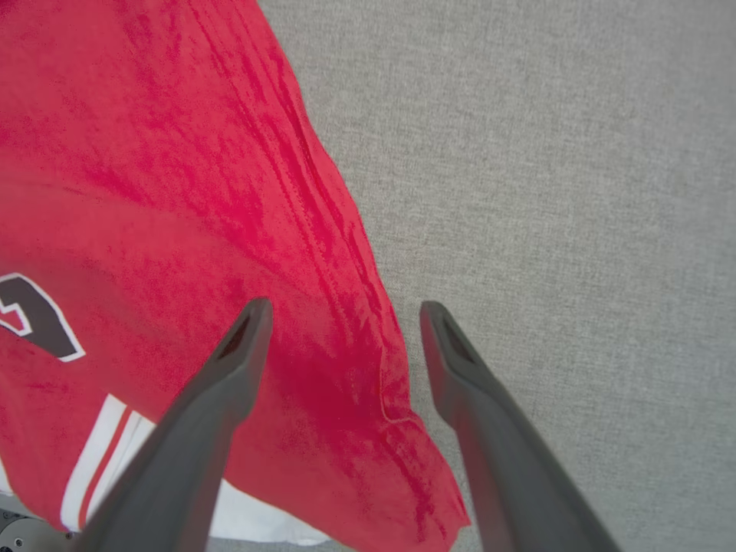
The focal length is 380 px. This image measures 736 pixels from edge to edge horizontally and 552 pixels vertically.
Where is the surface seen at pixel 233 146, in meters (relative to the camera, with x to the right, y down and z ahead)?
(-0.060, -0.058, 0.162)

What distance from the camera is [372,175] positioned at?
170mm

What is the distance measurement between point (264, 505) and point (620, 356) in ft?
0.590

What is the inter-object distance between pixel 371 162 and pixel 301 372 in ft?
0.327

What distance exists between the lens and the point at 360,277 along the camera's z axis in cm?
16.9

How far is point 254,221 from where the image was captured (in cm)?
16.5

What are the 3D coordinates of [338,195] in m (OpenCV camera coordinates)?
(-0.013, -0.036, 0.167)

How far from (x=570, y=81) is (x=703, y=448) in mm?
185

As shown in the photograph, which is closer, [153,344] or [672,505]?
[153,344]

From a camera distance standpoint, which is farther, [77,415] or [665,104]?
[665,104]

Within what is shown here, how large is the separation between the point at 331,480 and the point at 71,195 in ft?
0.582

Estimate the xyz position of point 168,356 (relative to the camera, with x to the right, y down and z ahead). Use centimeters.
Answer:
(-8.9, 3.6, 16.0)

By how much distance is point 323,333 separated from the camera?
16.7 centimetres

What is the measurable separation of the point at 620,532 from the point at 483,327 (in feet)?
0.397

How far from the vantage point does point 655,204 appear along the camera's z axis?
0.183m

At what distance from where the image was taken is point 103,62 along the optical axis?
0.156 metres

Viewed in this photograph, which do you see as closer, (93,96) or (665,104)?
(93,96)

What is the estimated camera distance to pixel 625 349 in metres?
0.182

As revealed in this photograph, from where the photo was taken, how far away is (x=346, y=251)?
0.550ft

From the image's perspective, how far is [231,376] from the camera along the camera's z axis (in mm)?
74
